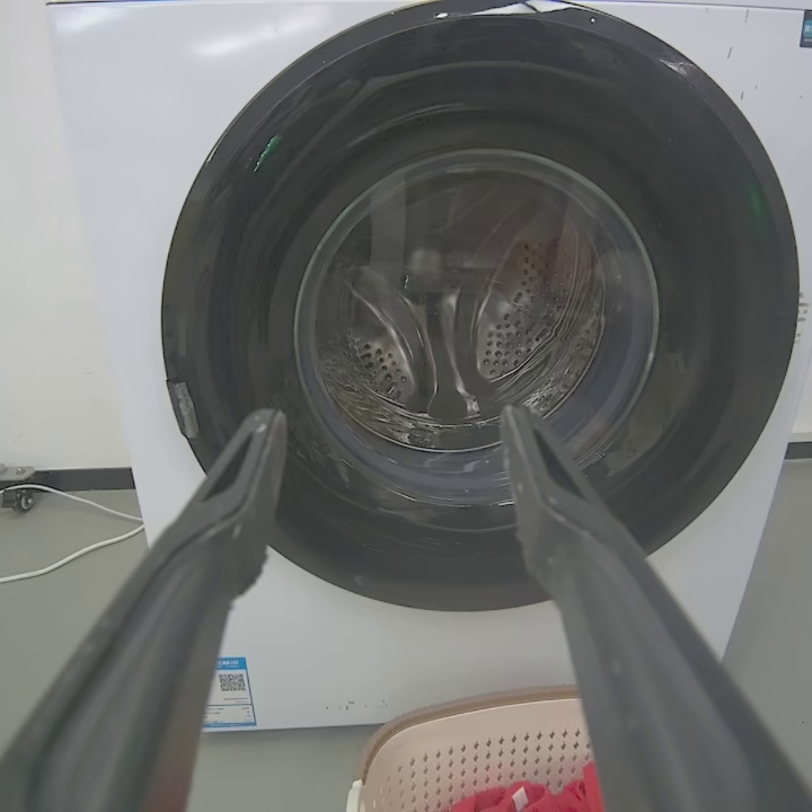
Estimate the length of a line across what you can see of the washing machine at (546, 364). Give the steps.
Physical size ≈ 59.5 cm
Opposite edges: (112, 364), (805, 364)
Size in the image = 805 - 112 = 693 px
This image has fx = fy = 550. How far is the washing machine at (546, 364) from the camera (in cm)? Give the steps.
Distance from the camera = focal length · physical size / size in the image = 550 · 59.5 / 693 = 47.2 cm
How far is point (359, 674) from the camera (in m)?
0.596
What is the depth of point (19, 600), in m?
0.863
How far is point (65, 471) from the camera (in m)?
1.119
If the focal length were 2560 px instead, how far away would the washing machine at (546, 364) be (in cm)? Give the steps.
Distance from the camera = focal length · physical size / size in the image = 2560 · 59.5 / 693 = 219.8 cm
